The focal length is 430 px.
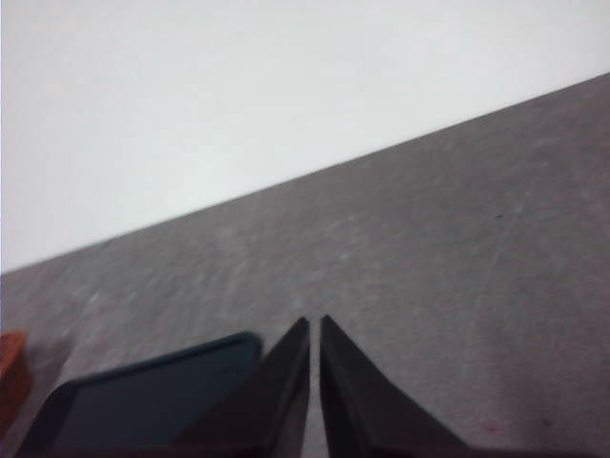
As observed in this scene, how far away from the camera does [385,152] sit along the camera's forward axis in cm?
76.0

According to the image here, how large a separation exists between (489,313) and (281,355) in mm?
348

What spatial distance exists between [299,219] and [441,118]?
0.308 meters

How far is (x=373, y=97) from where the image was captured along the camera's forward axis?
2.367 feet

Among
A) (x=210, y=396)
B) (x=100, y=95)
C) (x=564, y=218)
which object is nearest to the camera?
(x=210, y=396)

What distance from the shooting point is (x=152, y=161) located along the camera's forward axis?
78.1cm

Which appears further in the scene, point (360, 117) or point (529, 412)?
point (360, 117)

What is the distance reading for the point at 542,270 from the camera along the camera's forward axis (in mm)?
417

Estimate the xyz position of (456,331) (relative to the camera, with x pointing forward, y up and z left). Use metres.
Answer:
(0.394, -0.095, -0.131)

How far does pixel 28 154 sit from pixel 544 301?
0.838 meters

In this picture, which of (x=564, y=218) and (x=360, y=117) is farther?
(x=360, y=117)

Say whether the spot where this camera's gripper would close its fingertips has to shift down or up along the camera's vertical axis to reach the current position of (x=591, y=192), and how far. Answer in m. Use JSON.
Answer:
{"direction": "up", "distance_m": 0.070}

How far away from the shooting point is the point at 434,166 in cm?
65.7

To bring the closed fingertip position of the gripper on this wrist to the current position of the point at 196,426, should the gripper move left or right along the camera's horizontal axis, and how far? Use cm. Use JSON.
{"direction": "left", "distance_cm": 2.0}

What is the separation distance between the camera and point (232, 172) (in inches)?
31.15

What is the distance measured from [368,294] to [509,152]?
317mm

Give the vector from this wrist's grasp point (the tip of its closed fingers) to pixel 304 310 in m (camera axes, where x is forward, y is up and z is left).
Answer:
(0.365, -0.064, 0.010)

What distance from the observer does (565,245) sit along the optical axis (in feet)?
1.423

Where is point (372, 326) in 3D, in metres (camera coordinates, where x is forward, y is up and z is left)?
(0.433, -0.100, -0.060)

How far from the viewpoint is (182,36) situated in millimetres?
672

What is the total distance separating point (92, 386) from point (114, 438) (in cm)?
9.8

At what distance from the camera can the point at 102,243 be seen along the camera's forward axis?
85.6 centimetres

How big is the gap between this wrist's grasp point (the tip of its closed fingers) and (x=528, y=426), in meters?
0.262

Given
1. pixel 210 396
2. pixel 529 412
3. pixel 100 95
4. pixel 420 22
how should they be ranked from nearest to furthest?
pixel 529 412 → pixel 210 396 → pixel 420 22 → pixel 100 95

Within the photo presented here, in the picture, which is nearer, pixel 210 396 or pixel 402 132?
pixel 210 396

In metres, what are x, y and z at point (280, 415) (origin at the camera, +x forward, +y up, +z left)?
(0.076, -0.033, 0.006)

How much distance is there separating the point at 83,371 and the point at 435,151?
23.27 inches
